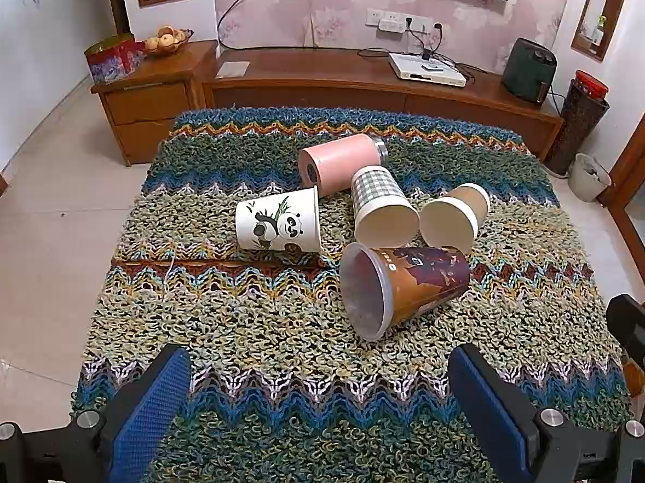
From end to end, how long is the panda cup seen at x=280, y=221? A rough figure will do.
around 88 millimetres
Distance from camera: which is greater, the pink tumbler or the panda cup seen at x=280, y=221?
the pink tumbler
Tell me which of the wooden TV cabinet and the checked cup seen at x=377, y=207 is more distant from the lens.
the wooden TV cabinet
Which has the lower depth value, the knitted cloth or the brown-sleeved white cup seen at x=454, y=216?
the knitted cloth
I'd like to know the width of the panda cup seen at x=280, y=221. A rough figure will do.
around 60 millimetres
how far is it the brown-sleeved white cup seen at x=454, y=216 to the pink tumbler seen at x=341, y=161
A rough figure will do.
around 149 millimetres
